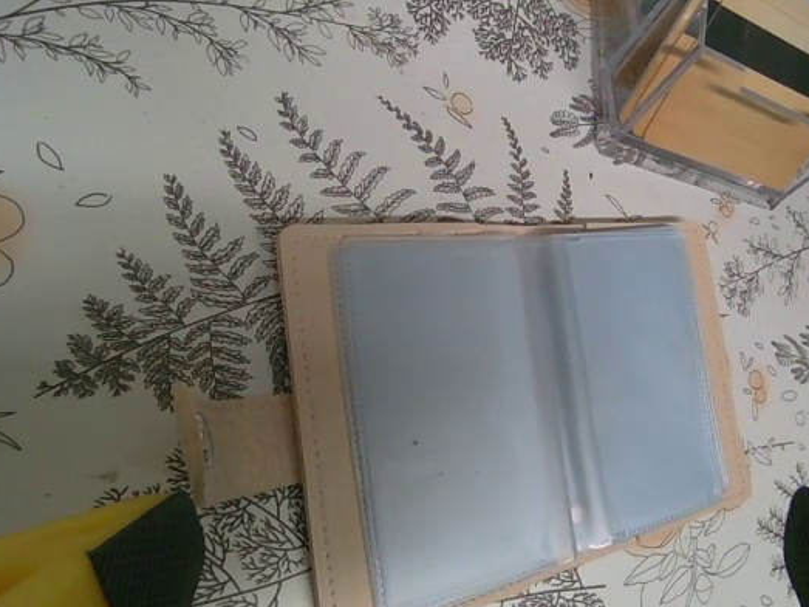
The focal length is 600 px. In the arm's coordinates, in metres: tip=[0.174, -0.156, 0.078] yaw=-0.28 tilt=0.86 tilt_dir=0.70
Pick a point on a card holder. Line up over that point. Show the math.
Card holder: pixel (522, 421)
Where the gripper would land: (346, 491)
Offset right in the image ≈ 0.049 m
Offset up in the image ≈ 0.016 m
Image right, in the arm's axes = (cos(yaw), sin(yaw)) = (cos(-0.28), sin(-0.28)) = (0.961, -0.276)
Image up, in the arm's axes = (-sin(yaw), cos(yaw)) = (0.276, 0.961)
Move = offset right · image right + offset up · image up = 0.049 · (0.961, -0.276) + 0.016 · (0.276, 0.961) = (0.052, 0.002) m
New position = tip + move = (0.174, -0.156) + (0.052, 0.002) = (0.226, -0.154) m
Distance to move = √(0.052² + 0.002²) = 0.052 m
Already lined up (within 0.02 m)? 0.052 ≥ 0.02, so no
